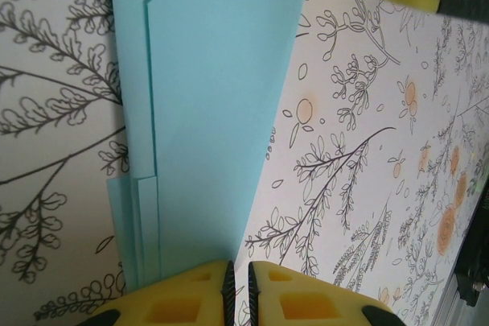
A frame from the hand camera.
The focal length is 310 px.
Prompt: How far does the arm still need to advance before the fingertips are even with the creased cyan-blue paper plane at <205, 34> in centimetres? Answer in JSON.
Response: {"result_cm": 1.6}

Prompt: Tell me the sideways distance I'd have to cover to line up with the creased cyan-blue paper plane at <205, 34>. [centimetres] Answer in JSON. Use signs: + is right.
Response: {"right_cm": -0.9}

